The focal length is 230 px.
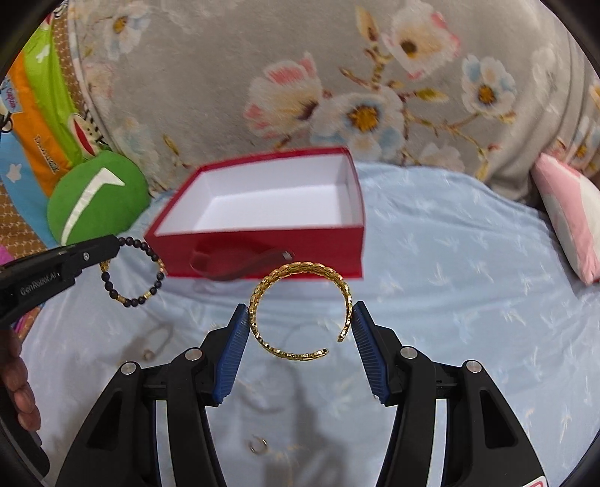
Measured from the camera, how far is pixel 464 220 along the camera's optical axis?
37.4 centimetres

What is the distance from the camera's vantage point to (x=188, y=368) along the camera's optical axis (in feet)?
0.206

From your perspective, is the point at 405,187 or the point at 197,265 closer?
the point at 197,265

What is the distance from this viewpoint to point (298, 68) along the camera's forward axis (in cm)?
35.4

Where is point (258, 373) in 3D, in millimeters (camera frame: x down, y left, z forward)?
(132, 46, 225)

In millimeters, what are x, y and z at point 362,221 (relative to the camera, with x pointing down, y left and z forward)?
(-35, -71, 265)

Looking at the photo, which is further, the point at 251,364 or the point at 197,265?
the point at 197,265

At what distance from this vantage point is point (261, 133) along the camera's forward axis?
0.484m

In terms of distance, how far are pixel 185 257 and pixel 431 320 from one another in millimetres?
354

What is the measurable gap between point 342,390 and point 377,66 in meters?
0.528

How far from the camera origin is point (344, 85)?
0.381 meters

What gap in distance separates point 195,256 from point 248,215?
18.2 centimetres

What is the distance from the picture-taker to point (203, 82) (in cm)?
37.4

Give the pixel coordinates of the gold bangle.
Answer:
[300,311]

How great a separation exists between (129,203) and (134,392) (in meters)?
0.696

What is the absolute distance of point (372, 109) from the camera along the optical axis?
40.6 cm

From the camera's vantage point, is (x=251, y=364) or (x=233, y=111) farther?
(x=233, y=111)

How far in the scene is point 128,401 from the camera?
43 millimetres
